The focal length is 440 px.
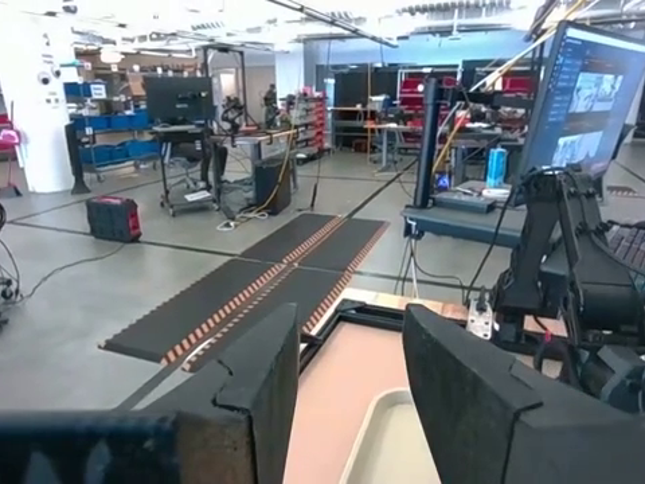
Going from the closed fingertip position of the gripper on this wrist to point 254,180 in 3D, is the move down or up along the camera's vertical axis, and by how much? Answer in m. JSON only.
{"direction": "up", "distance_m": 0.821}

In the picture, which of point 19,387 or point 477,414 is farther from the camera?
point 19,387

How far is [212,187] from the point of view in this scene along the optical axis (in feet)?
19.37

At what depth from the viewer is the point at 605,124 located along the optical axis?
1.45 meters

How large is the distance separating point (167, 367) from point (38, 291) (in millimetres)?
1752

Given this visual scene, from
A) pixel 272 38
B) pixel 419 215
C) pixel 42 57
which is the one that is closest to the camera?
pixel 419 215

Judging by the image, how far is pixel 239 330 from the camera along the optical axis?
111.37 inches

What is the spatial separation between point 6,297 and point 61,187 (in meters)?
3.69

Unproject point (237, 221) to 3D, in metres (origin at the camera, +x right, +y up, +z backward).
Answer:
(-1.027, 0.251, -5.209)

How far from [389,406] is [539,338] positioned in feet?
1.41

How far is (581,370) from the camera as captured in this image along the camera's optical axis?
521mm

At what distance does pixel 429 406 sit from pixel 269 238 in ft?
14.86

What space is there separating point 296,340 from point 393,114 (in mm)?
7604

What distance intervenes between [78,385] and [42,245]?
9.190ft

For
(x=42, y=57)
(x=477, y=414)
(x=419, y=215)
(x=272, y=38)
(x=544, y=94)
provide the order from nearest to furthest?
(x=477, y=414), (x=544, y=94), (x=419, y=215), (x=42, y=57), (x=272, y=38)

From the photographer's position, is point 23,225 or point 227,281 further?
point 23,225

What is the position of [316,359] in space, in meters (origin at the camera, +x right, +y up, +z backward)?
(-0.013, -0.243, -0.896)

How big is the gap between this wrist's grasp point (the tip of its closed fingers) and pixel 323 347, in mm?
851

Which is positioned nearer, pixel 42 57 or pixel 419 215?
pixel 419 215

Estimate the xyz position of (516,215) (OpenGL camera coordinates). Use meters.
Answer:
(0.627, 0.085, -1.417)

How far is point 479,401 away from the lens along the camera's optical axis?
0.07m

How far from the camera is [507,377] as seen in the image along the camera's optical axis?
0.223 feet

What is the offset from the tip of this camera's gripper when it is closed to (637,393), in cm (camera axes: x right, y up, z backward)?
(31.1, -13.3, -33.1)

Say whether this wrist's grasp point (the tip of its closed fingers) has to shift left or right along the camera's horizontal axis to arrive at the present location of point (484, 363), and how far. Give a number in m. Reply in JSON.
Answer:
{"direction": "right", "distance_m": 0.019}

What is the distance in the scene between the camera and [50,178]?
6352 mm

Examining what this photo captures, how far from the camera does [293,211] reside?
5.52 metres

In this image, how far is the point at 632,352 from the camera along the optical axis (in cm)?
46.8
